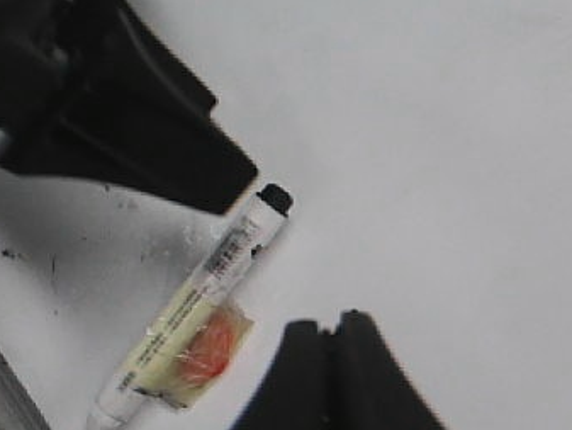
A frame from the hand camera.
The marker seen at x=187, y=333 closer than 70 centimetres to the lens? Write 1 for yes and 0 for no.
1

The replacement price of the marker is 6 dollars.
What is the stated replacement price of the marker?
The stated replacement price of the marker is 6 dollars.

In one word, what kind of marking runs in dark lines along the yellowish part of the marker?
Text

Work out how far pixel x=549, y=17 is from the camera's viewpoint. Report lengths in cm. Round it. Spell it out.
thirty-two centimetres

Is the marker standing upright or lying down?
Lying down

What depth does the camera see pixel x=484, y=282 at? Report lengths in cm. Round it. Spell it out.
thirty-one centimetres

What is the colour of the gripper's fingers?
The gripper's fingers are black.

